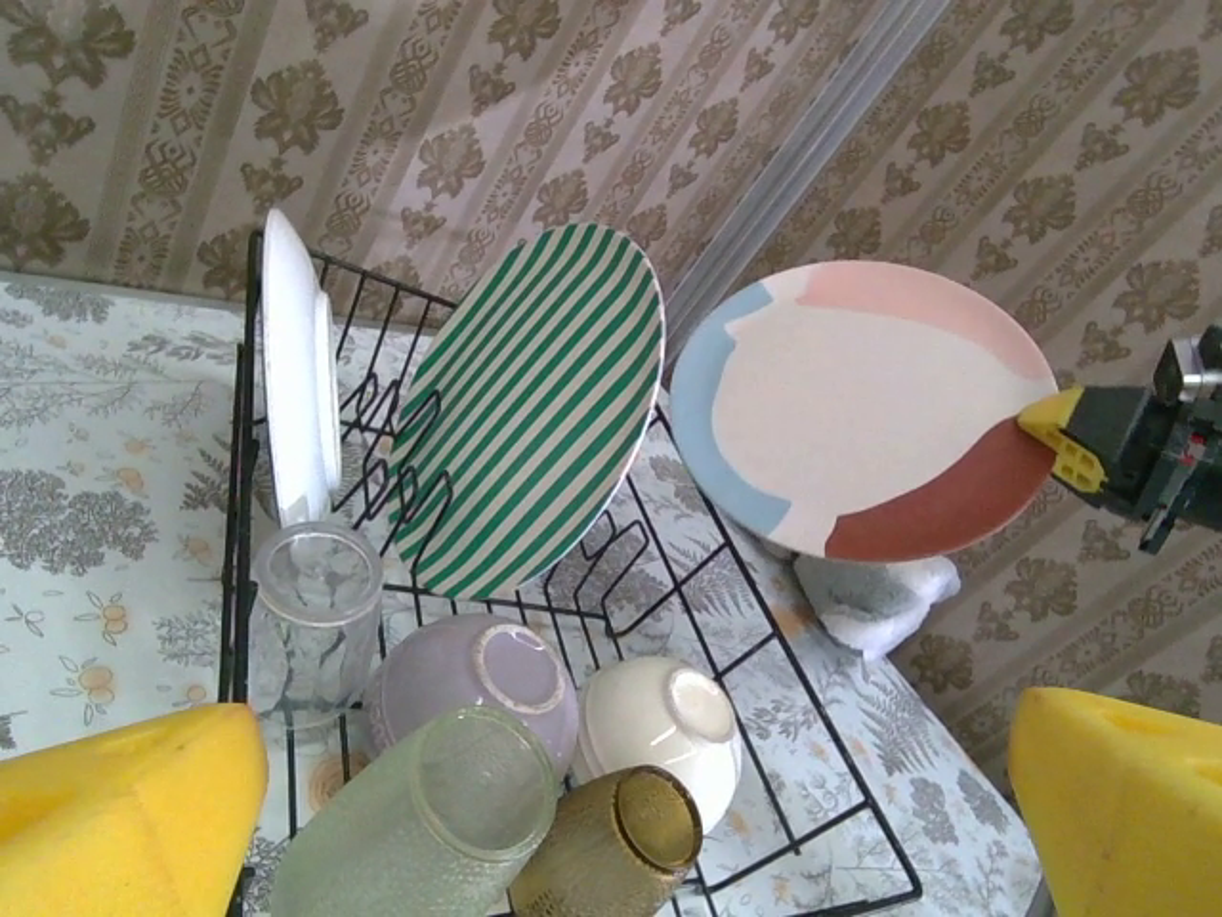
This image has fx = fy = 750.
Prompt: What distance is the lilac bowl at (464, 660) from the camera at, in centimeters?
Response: The depth is 35.8 cm.

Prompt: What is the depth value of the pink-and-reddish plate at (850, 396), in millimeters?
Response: About 510 mm from the camera.

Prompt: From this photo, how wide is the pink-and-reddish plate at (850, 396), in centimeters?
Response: My estimate is 22.5 cm.

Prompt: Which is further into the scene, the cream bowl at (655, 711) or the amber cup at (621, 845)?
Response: I'd go with the cream bowl.

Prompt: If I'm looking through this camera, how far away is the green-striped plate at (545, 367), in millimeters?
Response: 456 mm or so.

